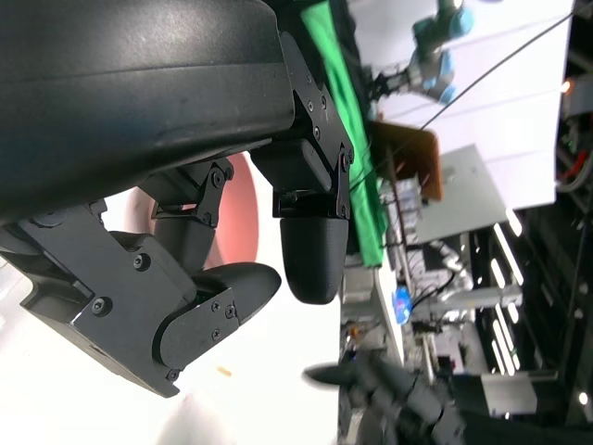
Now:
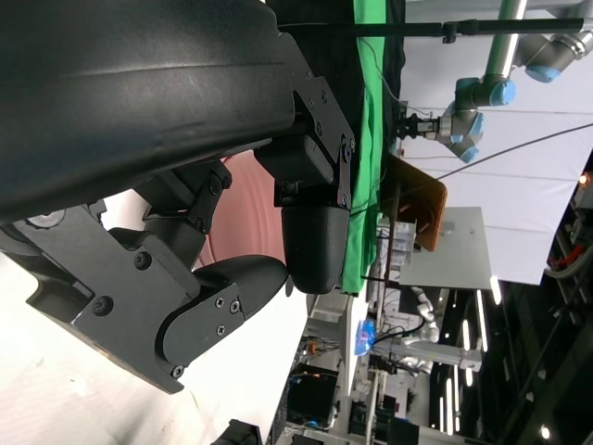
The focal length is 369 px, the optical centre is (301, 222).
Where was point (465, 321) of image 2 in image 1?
[493, 260]
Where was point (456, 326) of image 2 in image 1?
[486, 268]
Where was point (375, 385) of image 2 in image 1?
[426, 349]
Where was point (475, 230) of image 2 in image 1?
[476, 167]
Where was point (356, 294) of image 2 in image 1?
[379, 265]
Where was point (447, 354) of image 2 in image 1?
[485, 297]
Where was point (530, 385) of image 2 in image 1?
[575, 302]
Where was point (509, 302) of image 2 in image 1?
[529, 229]
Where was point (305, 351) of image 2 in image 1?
[348, 337]
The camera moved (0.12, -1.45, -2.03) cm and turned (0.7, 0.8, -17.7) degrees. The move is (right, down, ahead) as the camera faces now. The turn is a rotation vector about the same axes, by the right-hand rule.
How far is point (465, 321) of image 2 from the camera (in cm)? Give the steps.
Match in image 1: (493, 260)
Lens distortion: small
Corrected for the turn = (493, 260) rotated by (-0.7, -0.8, 17.7) degrees = (466, 320)
Disparity in x = 466 - 465 = 1 px, too small to triangulate
Depth by eye ~ 521.5 cm
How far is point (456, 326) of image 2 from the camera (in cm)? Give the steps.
Match in image 1: (486, 268)
Lens distortion: small
Corrected for the turn = (486, 268) rotated by (-0.7, -0.8, 17.7) degrees = (457, 325)
Disparity in x = 457 - 456 = 1 px, too small to triangulate
Depth by eye ~ 530.4 cm
